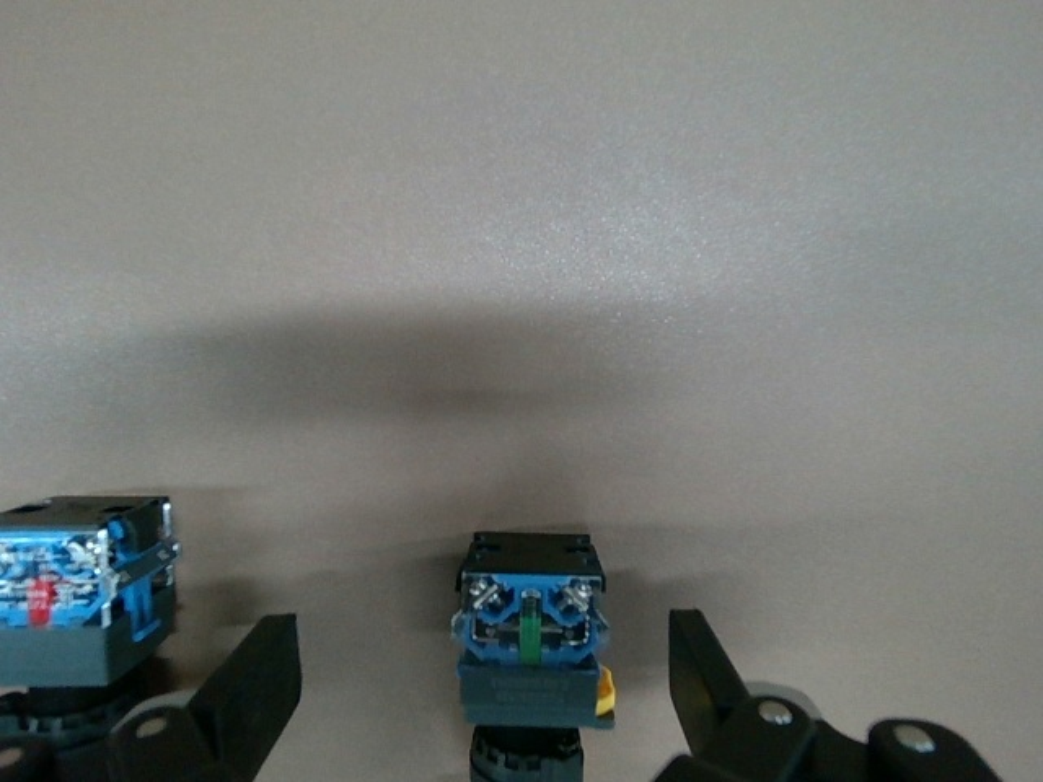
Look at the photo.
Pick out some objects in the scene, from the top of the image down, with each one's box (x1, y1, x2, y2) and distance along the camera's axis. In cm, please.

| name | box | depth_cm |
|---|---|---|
| blue relay module | [0, 497, 179, 686] | 14.7 |
| blue relay module | [451, 533, 614, 727] | 14.9 |

